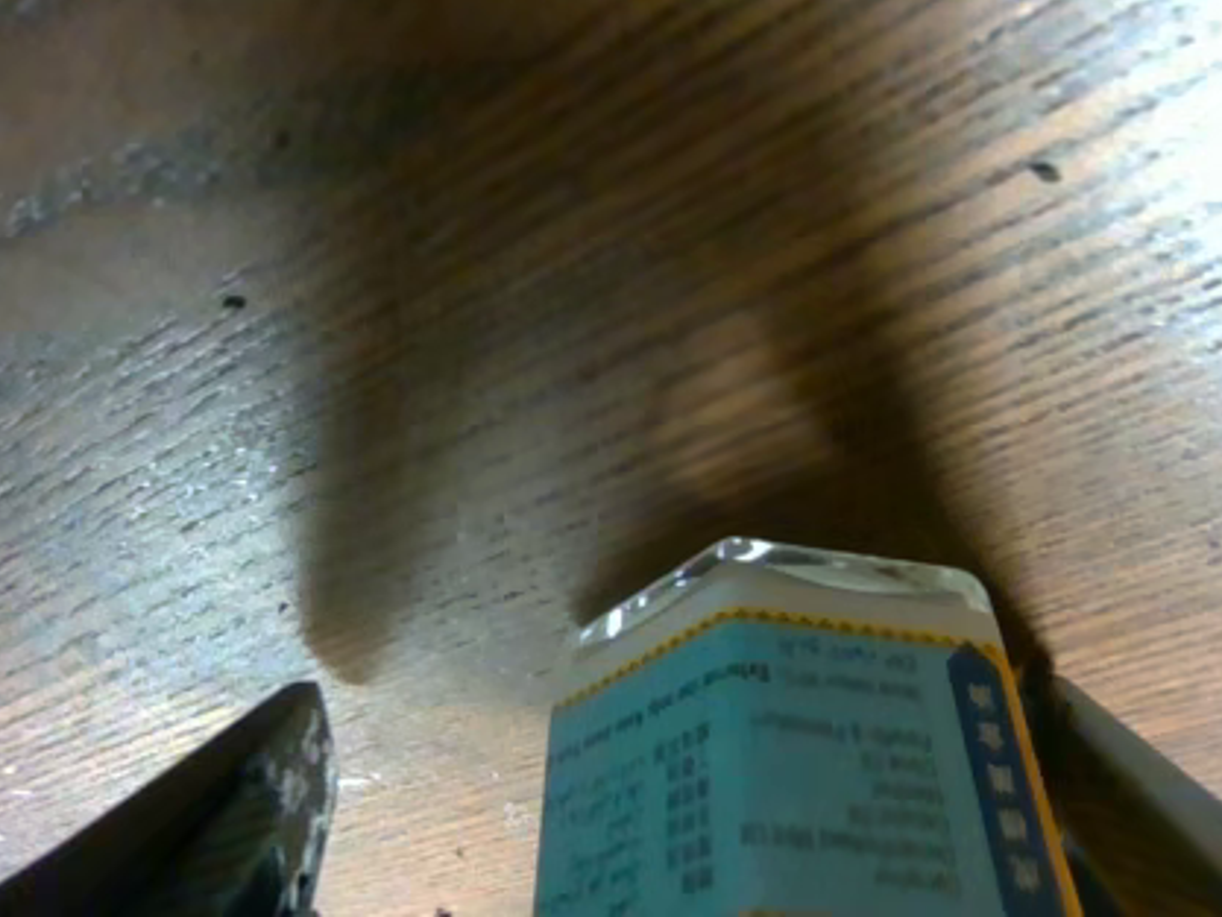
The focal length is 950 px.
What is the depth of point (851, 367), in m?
0.07
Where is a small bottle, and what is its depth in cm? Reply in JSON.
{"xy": [792, 766], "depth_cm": 6.5}
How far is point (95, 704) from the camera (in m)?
0.10
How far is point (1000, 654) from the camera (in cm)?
7.7
